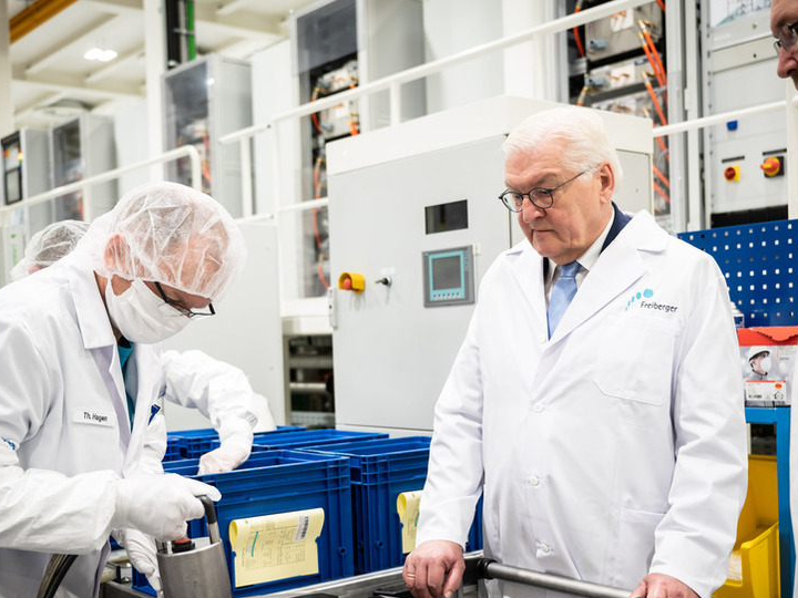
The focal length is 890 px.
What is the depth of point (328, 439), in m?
2.471
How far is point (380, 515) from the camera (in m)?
1.932
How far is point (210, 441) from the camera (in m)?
2.416
